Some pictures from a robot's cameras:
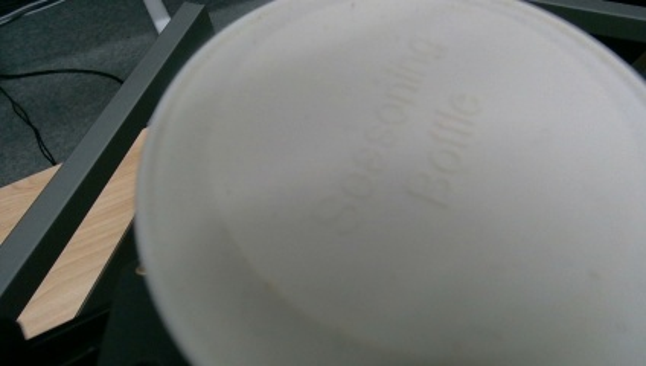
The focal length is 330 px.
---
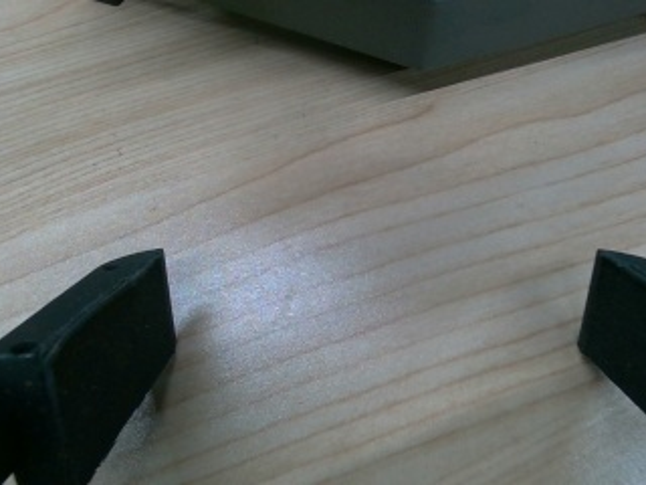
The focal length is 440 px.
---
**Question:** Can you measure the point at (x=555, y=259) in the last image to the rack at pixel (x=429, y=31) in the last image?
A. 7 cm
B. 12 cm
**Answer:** A

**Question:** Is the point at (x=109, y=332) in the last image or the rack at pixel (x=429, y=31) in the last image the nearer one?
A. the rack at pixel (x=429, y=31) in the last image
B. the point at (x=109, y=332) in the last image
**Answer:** B

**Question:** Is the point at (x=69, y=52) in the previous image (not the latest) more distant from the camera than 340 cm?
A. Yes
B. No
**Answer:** B

